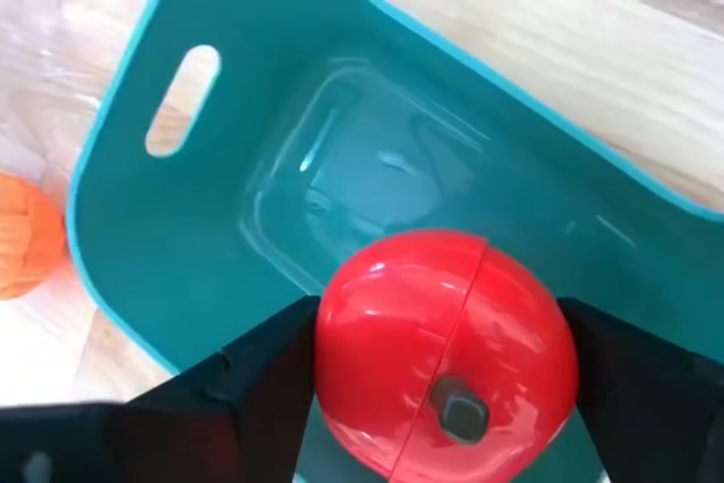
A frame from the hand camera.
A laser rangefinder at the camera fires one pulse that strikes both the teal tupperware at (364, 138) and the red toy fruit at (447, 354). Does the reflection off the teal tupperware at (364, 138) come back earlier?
no
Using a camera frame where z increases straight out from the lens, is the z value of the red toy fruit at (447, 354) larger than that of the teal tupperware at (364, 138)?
no
